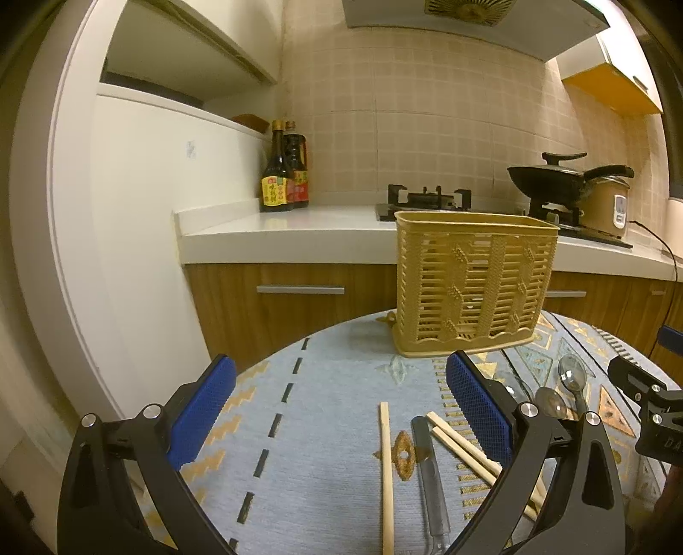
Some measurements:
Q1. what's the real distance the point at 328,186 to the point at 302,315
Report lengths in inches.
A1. ~23.8 inches

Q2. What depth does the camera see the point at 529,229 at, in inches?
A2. ~8.3 inches

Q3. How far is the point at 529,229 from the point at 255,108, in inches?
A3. ~37.2 inches

